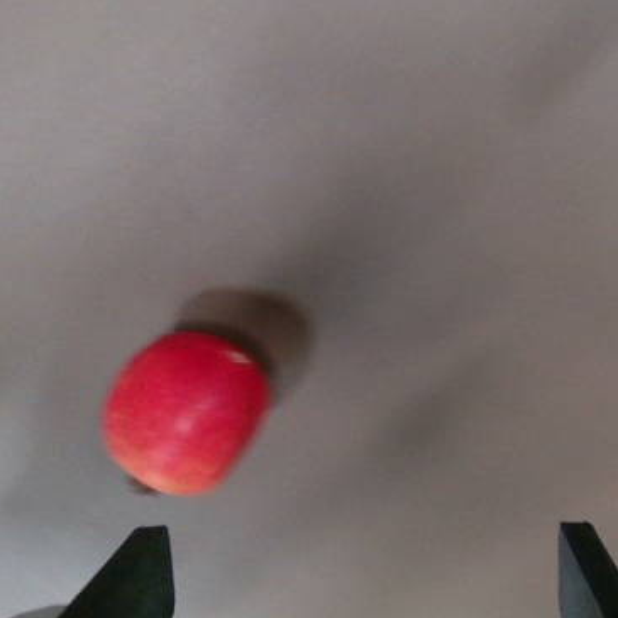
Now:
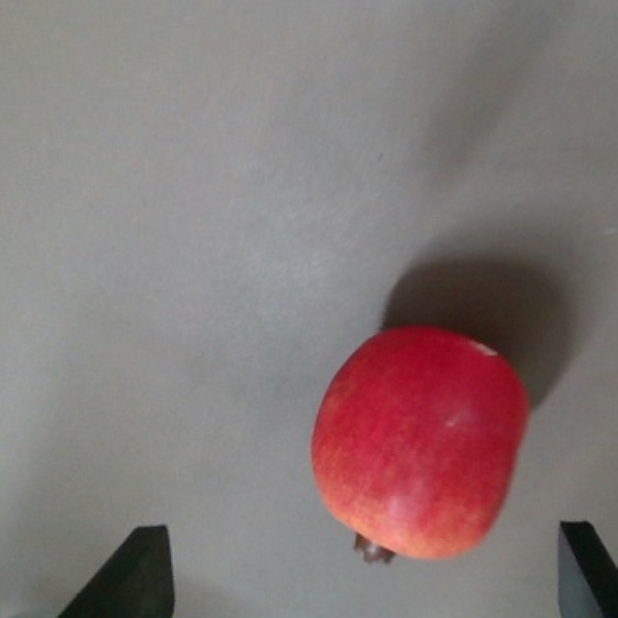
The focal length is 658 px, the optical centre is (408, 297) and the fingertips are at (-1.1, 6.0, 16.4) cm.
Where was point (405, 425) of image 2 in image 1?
[168, 404]
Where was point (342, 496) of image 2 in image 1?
[119, 446]
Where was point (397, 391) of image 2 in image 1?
[166, 380]
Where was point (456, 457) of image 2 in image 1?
[200, 430]
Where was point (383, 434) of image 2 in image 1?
[152, 408]
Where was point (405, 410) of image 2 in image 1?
[170, 394]
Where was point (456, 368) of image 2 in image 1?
[212, 369]
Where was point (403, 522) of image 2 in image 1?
[158, 469]
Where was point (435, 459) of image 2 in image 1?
[185, 429]
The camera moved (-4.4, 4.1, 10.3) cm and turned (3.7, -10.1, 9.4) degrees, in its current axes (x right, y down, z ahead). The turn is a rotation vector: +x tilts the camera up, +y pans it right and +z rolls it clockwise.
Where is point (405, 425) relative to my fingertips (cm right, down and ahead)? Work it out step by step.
Match in image 1: (168, 404)
Lens distortion: small
Without the rotation = (168, 404) rotated by (-3.7, 10.1, -9.4) degrees = (313, 470)
Parallax in x = 313 - 405 = -92 px
Pixels from centre = 313 - 408 = -95 px
Depth = (focal length × move right - pixels from centre × move ahead) / parallax = (658 × (-4.4) - (-95) × 10.3) / (-92) = (-2895.2 - (-978.5)) / (-92) = -1916.7 / (-92) = 20.8 cm
Right of the camera = (x - centre x) × depth / focal length = (405 - 408) × 20.8 / 658 = -0.1 cm
Down from the camera = (y - centre y) × depth / focal length = (425 - 297) × 20.8 / 658 = 4.0 cm
Offset = (right, down, depth) - fingertips = (-0.1, 4.0, 20.8) - (-1.1, 6.0, 16.4) = (1.0, -2.0, 4.4) cm
Between the fingers? no
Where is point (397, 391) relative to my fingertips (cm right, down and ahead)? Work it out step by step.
Match in image 1: (166, 380)
Lens distortion: small
Without the rotation = (166, 380) rotated by (-3.7, 10.1, -9.4) degrees = (308, 447)
Parallax in x = 308 - 397 = -89 px
Pixels from centre = 308 - 408 = -100 px
Depth = (focal length × move right - pixels from centre × move ahead) / parallax = (658 × (-4.4) - (-100) × 10.3) / (-89) = (-2895.2 - (-1030)) / (-89) = -1865.2 / (-89) = 21.0 cm
Right of the camera = (x - centre x) × depth / focal length = (397 - 408) × 21.0 / 658 = -0.4 cm
Down from the camera = (y - centre y) × depth / focal length = (391 - 297) × 21.0 / 658 = 3.0 cm
Offset = (right, down, depth) - fingertips = (-0.4, 3.0, 21.0) - (-1.1, 6.0, 16.4) = (0.7, -3.0, 4.6) cm
Between the fingers? no
